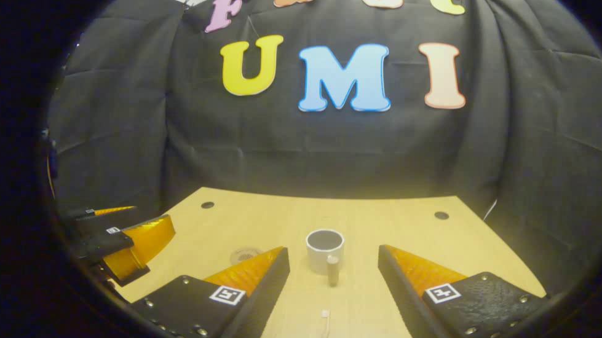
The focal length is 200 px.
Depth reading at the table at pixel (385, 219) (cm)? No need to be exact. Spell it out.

fifty-nine centimetres

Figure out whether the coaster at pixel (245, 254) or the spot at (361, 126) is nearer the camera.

the coaster at pixel (245, 254)

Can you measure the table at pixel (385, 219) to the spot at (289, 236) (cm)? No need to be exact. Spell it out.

thirty-one centimetres

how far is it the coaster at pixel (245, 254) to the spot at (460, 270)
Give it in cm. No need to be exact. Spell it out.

fifty-four centimetres

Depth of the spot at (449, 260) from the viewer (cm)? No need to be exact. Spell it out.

thirty-four centimetres

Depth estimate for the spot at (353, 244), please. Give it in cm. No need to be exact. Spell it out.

forty-nine centimetres

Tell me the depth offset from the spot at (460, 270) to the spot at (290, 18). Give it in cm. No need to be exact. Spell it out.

thirty-six centimetres

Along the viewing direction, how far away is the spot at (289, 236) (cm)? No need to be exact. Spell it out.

fifty-four centimetres

